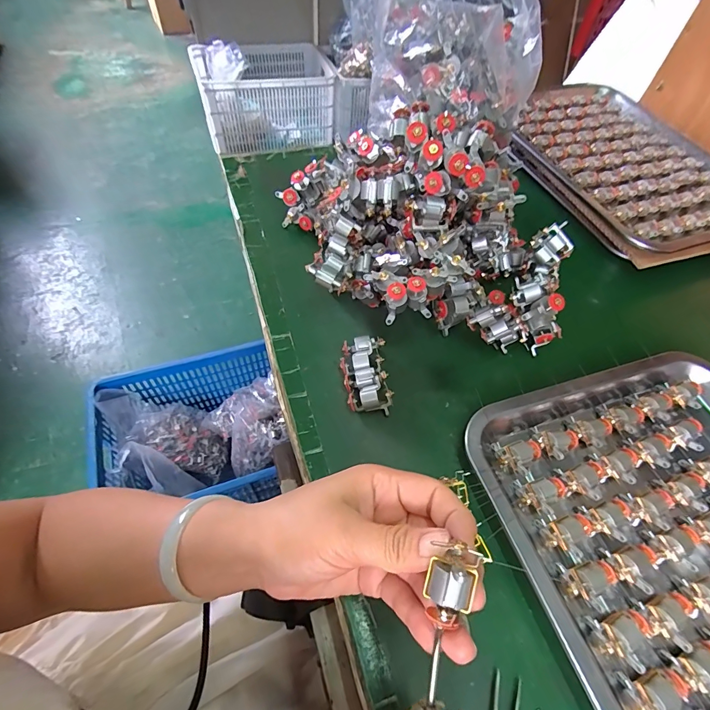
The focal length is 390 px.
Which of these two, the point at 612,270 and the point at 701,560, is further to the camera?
the point at 612,270

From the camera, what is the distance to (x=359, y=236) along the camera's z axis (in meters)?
0.333

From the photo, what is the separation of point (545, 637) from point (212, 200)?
1.806m

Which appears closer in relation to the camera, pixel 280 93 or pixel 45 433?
pixel 45 433

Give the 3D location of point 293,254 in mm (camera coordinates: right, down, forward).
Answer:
(-62, -101, 403)

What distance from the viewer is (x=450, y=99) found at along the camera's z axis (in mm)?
331

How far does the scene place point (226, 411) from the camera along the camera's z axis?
99.3 centimetres

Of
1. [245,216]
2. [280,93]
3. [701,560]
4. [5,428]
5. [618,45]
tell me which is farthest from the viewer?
[280,93]

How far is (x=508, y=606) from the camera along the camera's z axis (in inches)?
9.08

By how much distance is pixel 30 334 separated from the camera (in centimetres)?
125.0

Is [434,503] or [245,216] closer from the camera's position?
[434,503]

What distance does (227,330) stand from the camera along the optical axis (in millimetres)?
1355

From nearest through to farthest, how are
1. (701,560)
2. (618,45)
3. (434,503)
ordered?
(434,503) → (701,560) → (618,45)

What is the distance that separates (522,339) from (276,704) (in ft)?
1.370

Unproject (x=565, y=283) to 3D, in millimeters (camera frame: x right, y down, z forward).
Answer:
(271, -90, 496)

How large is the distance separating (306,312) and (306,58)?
2065 millimetres

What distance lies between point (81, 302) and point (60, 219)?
0.405m

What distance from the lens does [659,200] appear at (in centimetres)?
44.9

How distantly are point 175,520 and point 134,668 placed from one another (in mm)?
179

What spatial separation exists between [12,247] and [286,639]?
1677mm

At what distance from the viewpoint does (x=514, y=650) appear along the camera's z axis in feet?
0.714

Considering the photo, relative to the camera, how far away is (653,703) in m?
0.196

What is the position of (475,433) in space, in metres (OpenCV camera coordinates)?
(0.090, 0.059, 0.283)
